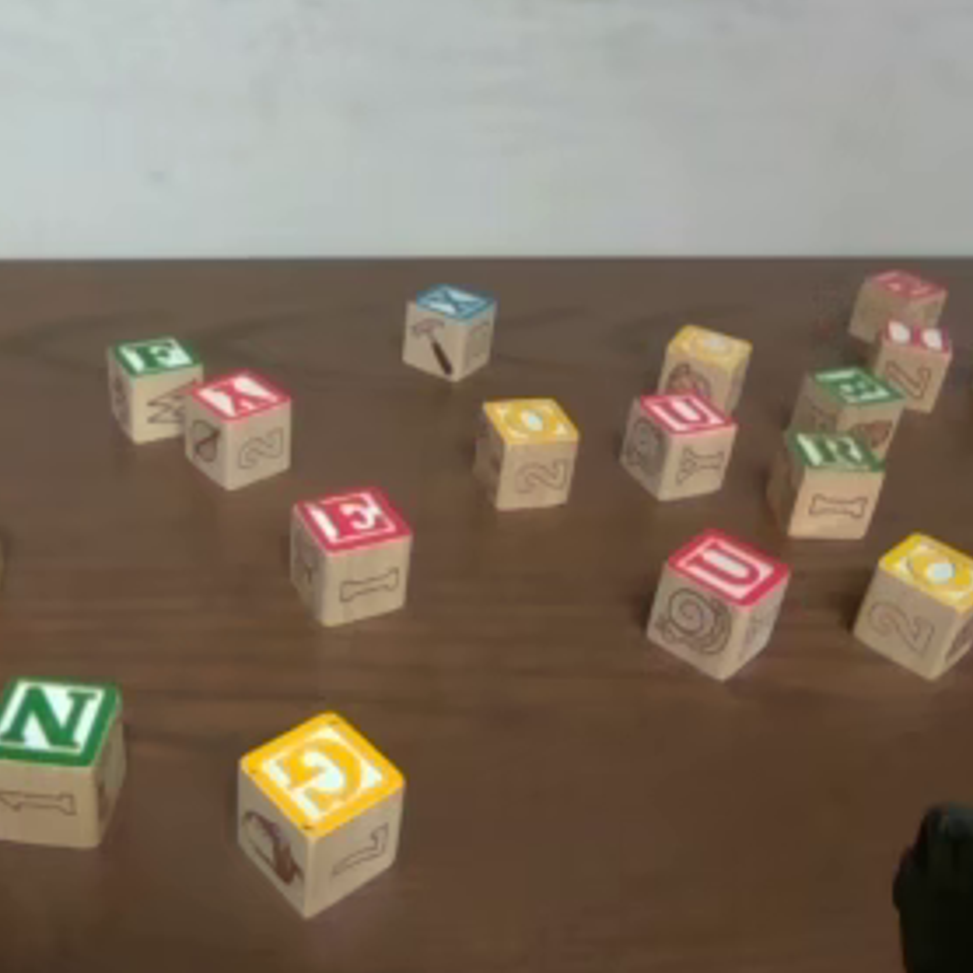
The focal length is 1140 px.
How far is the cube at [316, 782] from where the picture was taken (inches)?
10.7 inches
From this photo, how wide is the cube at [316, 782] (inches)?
1.7 inches
